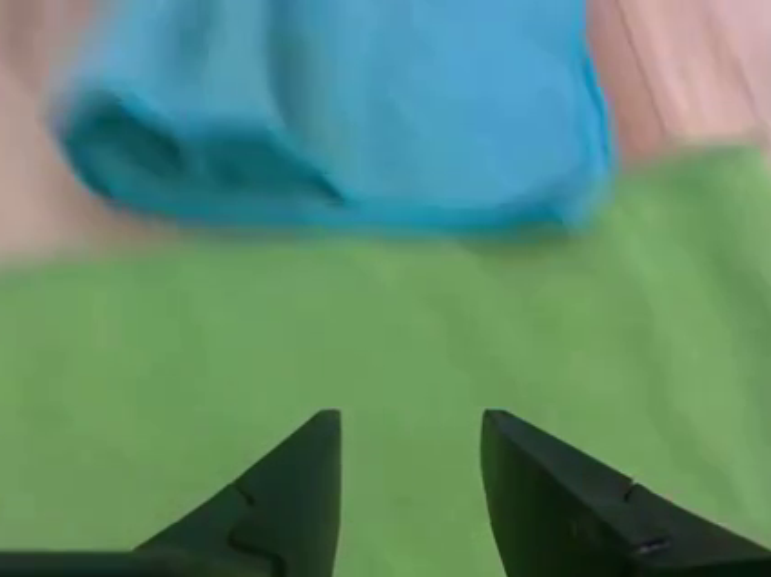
<question>What sign is the green towel at pixel <20, 409>'s horizontal offset from centre if leftward counts as positive, negative or positive?</question>
<answer>positive</answer>
<question>If the green towel at pixel <20, 409> were pushed a little toward the right edge of the frame, would it get farther from the centre?</question>
<answer>no</answer>
